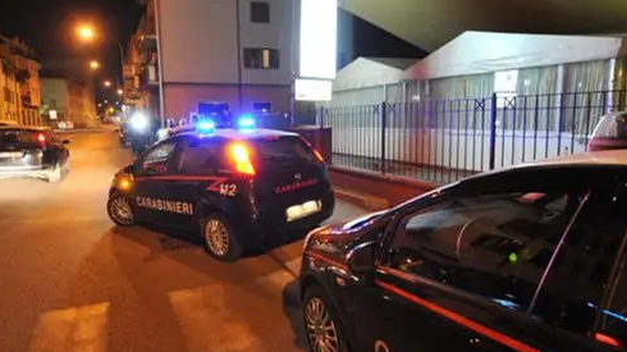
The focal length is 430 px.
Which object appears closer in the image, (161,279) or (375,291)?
(375,291)

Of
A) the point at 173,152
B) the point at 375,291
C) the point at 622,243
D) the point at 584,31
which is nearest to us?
the point at 622,243

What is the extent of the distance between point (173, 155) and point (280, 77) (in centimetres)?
2334

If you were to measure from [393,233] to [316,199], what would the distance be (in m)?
3.30

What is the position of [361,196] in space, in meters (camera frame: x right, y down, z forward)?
(0.94, 0.38, 8.48)

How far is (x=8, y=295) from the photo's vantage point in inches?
180

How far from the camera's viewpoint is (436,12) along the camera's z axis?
1427 cm

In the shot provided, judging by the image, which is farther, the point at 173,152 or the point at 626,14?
the point at 626,14

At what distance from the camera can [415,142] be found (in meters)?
12.2

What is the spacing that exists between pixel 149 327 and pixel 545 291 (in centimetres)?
329

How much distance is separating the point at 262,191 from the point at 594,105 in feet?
22.1

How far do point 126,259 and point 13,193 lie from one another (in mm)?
6478

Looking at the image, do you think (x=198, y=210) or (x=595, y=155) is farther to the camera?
(x=198, y=210)

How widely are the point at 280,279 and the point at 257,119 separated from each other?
1212 centimetres

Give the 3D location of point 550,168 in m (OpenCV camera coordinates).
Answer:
(1.03, -0.04, 1.87)

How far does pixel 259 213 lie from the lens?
5.22 metres

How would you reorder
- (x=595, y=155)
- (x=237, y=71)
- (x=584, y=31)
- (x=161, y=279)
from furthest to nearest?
1. (x=237, y=71)
2. (x=584, y=31)
3. (x=161, y=279)
4. (x=595, y=155)

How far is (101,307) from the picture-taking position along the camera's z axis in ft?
14.0

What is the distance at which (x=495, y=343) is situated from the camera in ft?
5.71

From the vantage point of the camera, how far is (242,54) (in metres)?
27.4

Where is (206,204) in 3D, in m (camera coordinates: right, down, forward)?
(-1.34, 0.34, 5.52)

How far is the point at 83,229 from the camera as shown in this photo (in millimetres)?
7014

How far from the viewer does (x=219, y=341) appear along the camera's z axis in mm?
3634
